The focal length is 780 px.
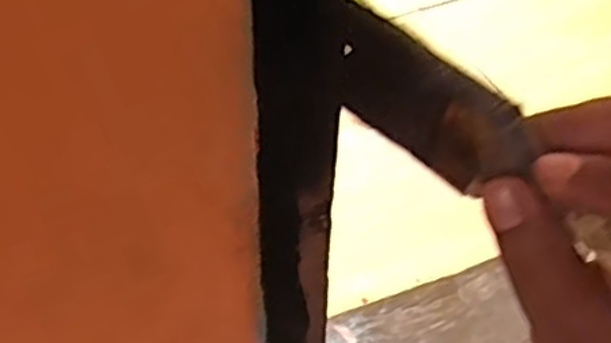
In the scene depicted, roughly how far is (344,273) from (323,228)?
370mm

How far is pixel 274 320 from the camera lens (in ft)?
1.51

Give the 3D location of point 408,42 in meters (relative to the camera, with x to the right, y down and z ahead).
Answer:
(0.035, -0.044, 0.278)

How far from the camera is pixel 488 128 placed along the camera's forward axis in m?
0.26

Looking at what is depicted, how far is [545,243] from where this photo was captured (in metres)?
0.25

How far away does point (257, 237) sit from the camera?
15.69 inches

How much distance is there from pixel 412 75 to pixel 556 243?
7.3 cm

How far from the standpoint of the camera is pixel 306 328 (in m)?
0.48

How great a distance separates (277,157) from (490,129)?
0.409ft

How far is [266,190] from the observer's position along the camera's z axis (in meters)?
0.38

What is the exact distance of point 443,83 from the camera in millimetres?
269

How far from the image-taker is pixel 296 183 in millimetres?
385

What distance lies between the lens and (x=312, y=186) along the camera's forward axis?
15.45 inches

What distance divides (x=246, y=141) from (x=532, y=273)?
5.66 inches

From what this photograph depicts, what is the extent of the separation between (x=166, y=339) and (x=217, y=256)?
2.56 inches

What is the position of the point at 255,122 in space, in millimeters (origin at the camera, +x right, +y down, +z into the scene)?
(-22, -21, 341)

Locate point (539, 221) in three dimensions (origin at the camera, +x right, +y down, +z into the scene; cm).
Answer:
(7.2, 1.6, 24.9)
